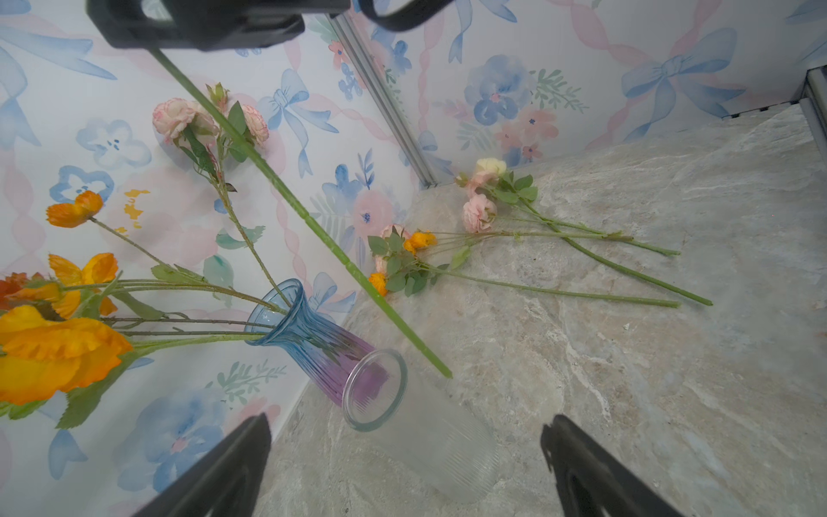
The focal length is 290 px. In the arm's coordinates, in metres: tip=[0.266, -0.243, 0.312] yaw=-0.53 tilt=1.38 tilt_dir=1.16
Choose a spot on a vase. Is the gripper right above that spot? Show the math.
Vase: pixel (325, 350)
Where the gripper would land: below the image
Gap right in the image ≈ -0.247 m
Gap up in the image ≈ 0.224 m
Image right, in the arm's axes = (cos(yaw), sin(yaw)) = (cos(-0.53), sin(-0.53)) = (0.863, -0.506)
Image up, in the arm's axes = (-sin(yaw), cos(yaw)) = (0.506, 0.863)
Move = gap right · image right + gap up · image up = -0.247 · (0.863, -0.506) + 0.224 · (0.506, 0.863) = (-0.100, 0.318) m
Goal = tip + move = (0.266, -0.243) + (-0.100, 0.318) = (0.166, 0.075) m
Length of the move = √((-0.100)² + 0.318²) = 0.333 m
Lined up (within 0.02 m)? 0.333 ≥ 0.02, so no
